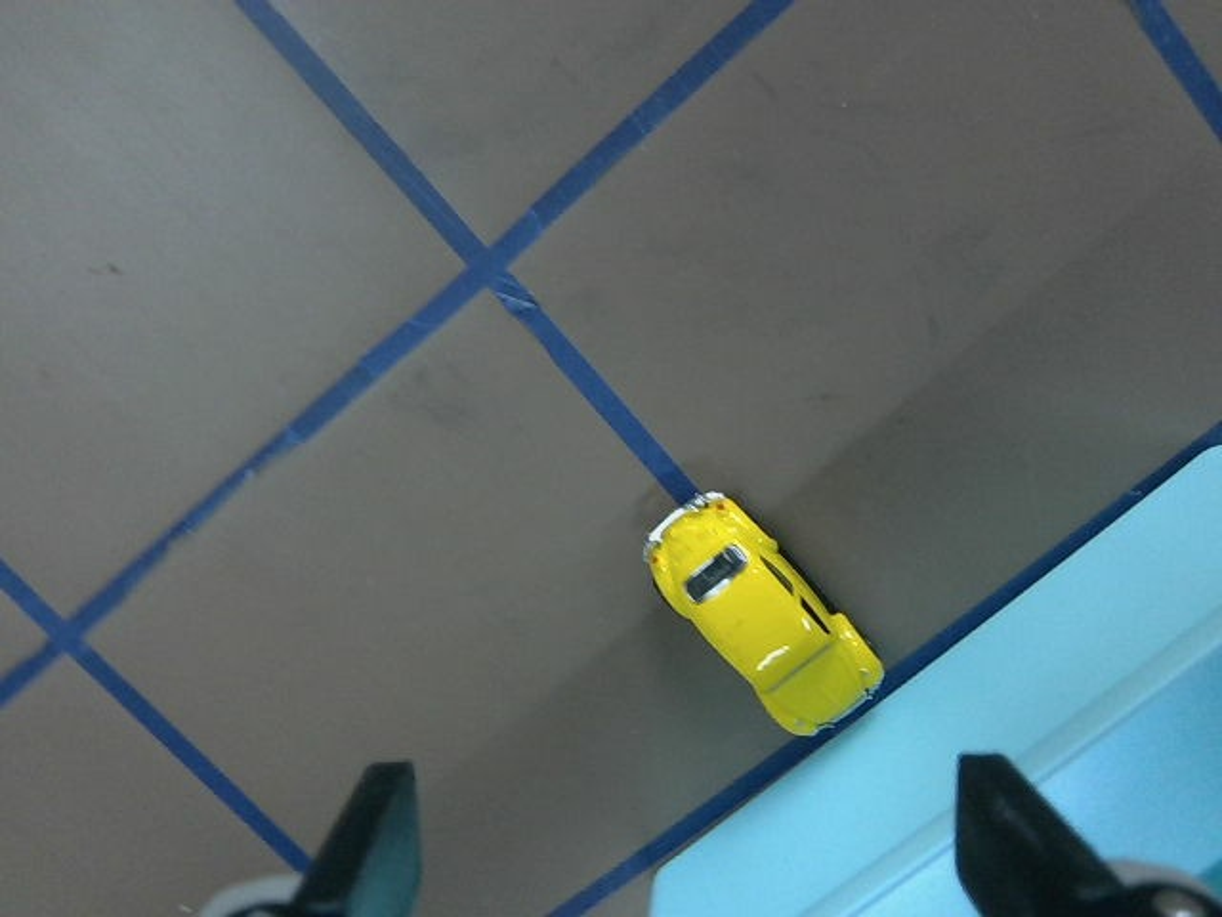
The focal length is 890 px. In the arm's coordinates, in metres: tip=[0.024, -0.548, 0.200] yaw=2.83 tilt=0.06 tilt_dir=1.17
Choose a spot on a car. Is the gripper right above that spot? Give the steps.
Car: at (718, 568)
Spot straight below the gripper: (647, 517)
Error right in the image ≈ 0.025 m
Error up in the image ≈ -0.013 m
Image right, in the arm's axes = (cos(yaw), sin(yaw)) = (cos(2.83), sin(2.83)) = (-0.952, 0.307)
Image up, in the arm's axes = (-sin(yaw), cos(yaw)) = (-0.307, -0.952)
Move = error right × image right + error up × image up = 0.025 × (-0.952, 0.307) + (-0.013) × (-0.307, -0.952) = (-0.020, 0.020) m
Target = tip + move = (0.024, -0.548) + (-0.020, 0.020) = (0.004, -0.528) m
Length of the move = √((-0.020)² + 0.020²) = 0.028 m
Lined up (within 0.02 m)? 0.028 ≥ 0.02, so no
